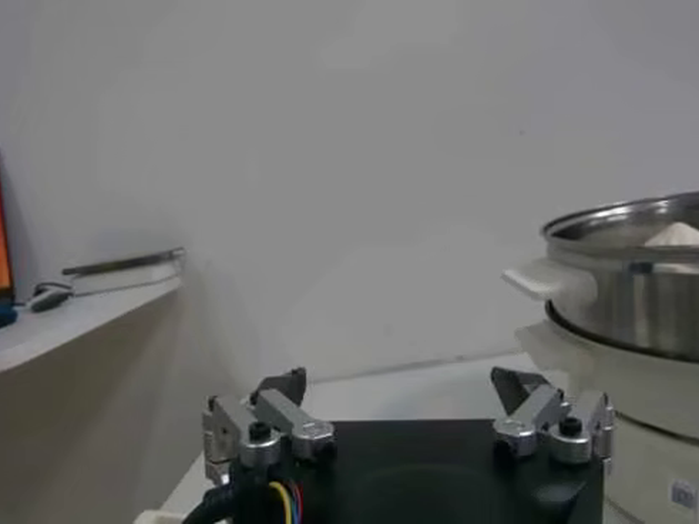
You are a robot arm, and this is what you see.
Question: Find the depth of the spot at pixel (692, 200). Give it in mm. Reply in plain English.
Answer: The spot at pixel (692, 200) lies at roughly 462 mm from the camera.

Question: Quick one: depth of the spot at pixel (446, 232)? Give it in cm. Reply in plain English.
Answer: The range from the camera to the spot at pixel (446, 232) is 68.7 cm.

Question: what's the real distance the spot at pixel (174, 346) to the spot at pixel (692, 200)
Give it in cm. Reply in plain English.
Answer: A straight line from the spot at pixel (174, 346) to the spot at pixel (692, 200) would be 72.5 cm long.

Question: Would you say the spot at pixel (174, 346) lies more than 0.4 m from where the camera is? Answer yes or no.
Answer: Yes

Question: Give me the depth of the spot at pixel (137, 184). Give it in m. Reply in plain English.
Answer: Relative to the camera, the spot at pixel (137, 184) sits at a depth of 0.718 m.

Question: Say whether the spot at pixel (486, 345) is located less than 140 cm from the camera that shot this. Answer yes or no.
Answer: Yes

